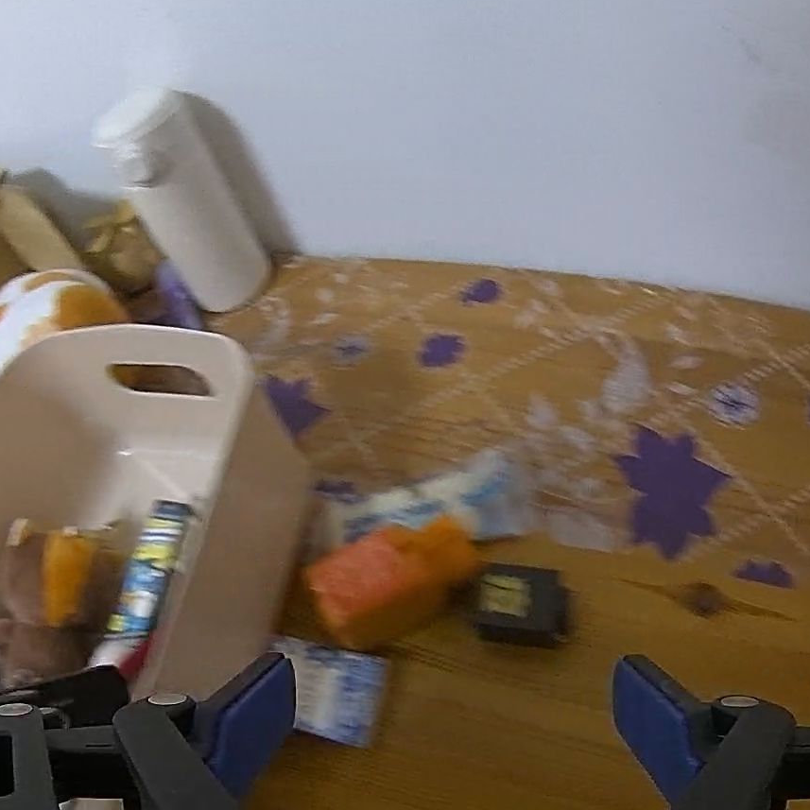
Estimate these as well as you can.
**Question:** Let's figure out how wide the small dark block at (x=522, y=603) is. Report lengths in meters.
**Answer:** roughly 0.045 m

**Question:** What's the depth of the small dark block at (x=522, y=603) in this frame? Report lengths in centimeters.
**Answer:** Roughly 33.4 cm from the viewpoint.

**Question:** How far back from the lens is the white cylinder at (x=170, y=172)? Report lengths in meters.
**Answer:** It's 0.393 m away.

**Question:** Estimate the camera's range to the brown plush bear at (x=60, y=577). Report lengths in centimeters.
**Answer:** Estimated at 35.7 cm.

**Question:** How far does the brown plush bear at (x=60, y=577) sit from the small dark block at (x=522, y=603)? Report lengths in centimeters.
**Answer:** Looks like 26.2 cm.

